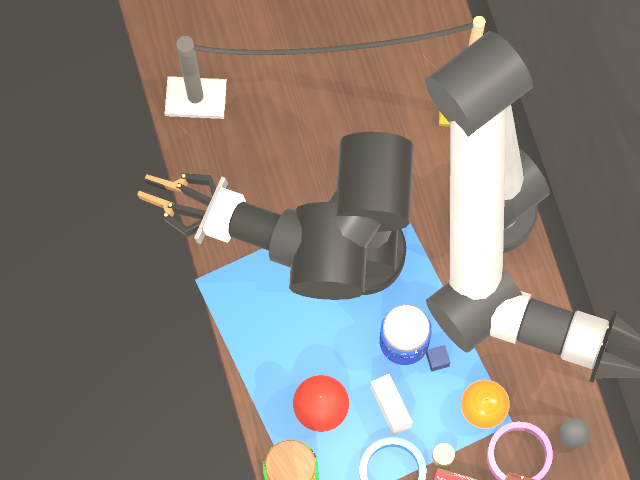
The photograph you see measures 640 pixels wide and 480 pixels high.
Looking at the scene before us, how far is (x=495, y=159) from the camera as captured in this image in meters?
2.458

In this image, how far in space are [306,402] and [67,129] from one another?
1.368 metres

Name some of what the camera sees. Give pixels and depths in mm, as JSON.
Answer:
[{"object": "ball", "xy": [574, 433], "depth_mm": 2653}, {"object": "block", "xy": [438, 358], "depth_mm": 2697}]

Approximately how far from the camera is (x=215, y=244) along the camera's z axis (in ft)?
9.109

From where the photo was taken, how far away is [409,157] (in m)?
2.414

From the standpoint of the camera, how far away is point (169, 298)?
3.726 meters

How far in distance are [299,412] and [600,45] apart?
2.828 ft

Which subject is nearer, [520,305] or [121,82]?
[520,305]

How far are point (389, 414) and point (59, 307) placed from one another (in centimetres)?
123.8

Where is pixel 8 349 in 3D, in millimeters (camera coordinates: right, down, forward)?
(-620, 218, 3699)

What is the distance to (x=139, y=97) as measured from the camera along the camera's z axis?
12.609ft

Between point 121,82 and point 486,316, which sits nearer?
point 486,316

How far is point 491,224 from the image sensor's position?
2508 millimetres

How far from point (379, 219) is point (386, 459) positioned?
0.444 meters

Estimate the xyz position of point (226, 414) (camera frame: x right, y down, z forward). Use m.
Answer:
(-0.184, 0.344, 3.661)

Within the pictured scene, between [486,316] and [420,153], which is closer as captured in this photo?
[486,316]

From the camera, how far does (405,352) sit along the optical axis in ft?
8.689

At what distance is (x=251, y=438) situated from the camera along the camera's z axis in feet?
8.846
